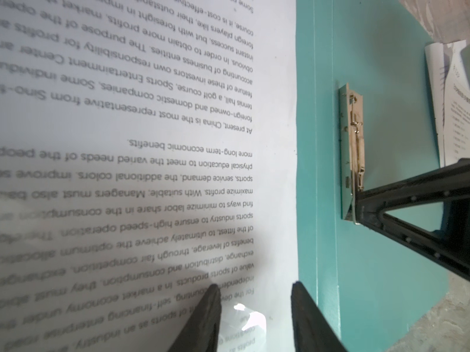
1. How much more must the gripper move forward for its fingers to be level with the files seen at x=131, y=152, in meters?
about 0.016 m
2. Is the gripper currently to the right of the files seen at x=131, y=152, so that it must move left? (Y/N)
Y
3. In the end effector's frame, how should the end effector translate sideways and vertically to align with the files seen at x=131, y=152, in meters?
left by 0.049 m / up by 0.061 m
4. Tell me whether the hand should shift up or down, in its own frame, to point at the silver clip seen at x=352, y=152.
up
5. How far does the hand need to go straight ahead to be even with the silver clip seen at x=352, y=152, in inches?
about 3.1 in
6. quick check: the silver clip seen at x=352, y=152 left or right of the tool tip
right
